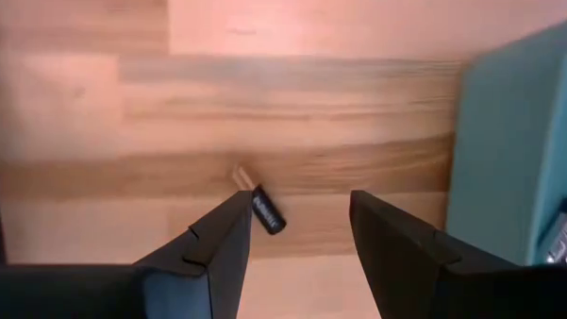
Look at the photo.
Prompt: What's the z-distance of the lone battery @ <262, 207> from the camera?
Response: 0.184 m.

Prompt: What vertical correction in the tool frame aligns the tool tip with the lone battery @ <262, 207>?
Response: Down by 0.038 m.

Prompt: How far must I translate sideways so my jaws align with the lone battery @ <262, 207>?
Response: Left by 0.014 m.

